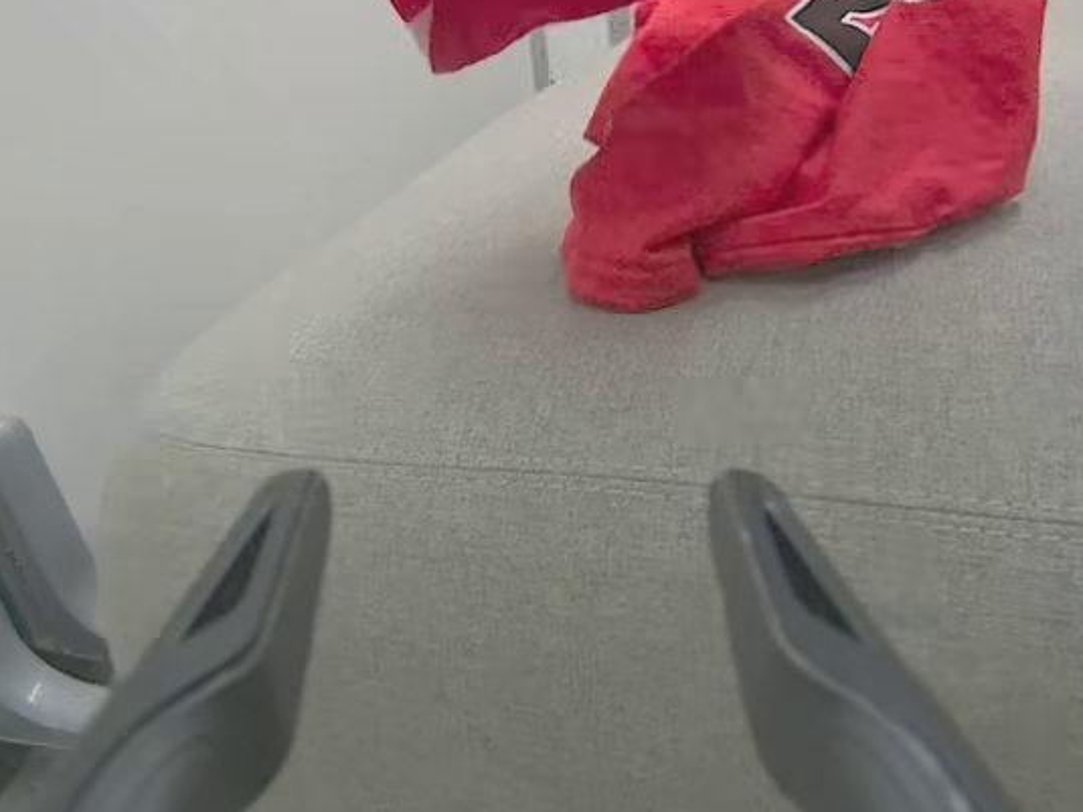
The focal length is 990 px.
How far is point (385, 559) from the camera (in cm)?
34.1
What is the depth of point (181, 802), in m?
0.071
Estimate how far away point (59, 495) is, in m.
0.692
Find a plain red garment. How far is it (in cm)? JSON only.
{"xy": [814, 118], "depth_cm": 36.4}
